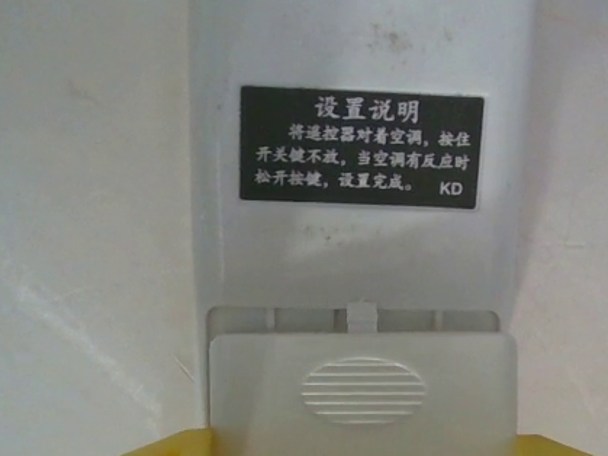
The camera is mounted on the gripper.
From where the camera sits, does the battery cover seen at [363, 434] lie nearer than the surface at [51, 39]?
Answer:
Yes.
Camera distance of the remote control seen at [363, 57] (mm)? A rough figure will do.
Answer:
87 mm.
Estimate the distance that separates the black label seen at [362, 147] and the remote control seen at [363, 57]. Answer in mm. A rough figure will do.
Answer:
13 mm.
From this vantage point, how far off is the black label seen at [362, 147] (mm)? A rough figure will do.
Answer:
87 mm.
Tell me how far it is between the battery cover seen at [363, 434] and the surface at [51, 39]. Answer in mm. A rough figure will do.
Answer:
86 mm.
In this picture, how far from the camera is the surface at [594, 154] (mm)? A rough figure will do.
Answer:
105 mm.
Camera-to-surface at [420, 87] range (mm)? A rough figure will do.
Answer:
86 mm.
